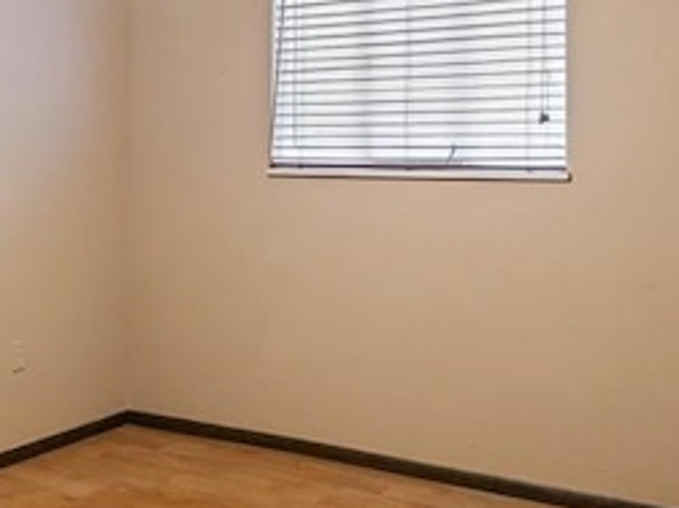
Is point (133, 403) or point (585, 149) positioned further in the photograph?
point (133, 403)

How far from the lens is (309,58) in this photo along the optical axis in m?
4.20

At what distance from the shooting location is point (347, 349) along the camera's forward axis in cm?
417

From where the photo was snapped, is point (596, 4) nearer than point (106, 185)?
Yes

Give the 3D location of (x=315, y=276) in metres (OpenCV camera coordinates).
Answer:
(-0.11, 0.09, 4.22)

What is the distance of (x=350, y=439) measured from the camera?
4.20 m

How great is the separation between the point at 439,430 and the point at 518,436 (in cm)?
31

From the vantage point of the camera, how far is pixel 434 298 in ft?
13.0

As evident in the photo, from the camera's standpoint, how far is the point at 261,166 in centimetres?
431

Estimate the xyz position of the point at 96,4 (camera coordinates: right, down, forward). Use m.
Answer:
(-1.11, -1.14, 4.33)

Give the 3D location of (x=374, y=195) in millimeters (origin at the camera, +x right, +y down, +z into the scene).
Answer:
(136, -243, 4067)

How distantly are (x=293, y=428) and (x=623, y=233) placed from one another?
5.27ft

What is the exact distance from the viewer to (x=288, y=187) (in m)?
4.25

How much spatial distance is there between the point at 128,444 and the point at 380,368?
1186mm

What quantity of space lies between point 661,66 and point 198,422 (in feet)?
8.14

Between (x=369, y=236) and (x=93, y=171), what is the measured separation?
1.31 m

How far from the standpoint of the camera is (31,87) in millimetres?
3999

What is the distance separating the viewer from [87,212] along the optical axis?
439 cm

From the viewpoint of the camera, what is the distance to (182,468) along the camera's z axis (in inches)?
160

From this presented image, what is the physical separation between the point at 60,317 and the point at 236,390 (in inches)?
33.1

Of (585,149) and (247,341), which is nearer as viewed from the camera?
(585,149)
